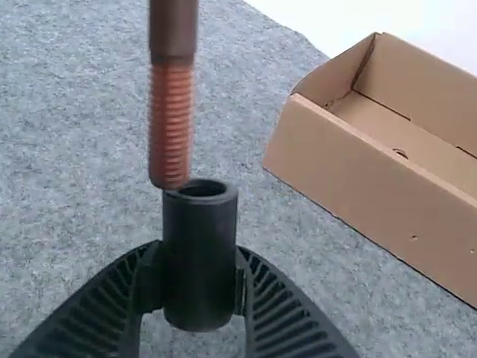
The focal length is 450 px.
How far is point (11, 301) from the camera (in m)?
0.226
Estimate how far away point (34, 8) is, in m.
0.424
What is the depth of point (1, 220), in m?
0.257
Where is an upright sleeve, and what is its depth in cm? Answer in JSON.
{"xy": [198, 254], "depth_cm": 11.8}
